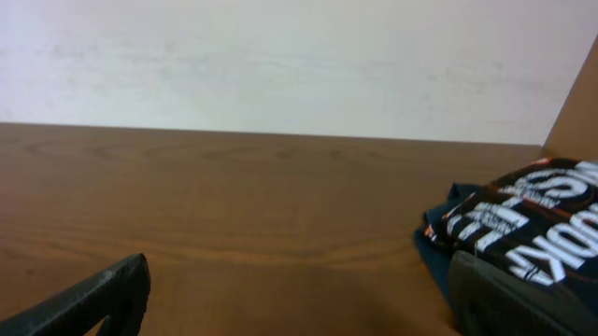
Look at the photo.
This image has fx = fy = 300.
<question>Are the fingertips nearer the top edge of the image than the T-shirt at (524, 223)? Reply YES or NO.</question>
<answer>NO</answer>
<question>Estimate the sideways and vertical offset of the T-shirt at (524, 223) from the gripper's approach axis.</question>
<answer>right by 0.192 m, down by 0.078 m</answer>
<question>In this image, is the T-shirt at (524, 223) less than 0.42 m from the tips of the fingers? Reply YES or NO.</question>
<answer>YES</answer>
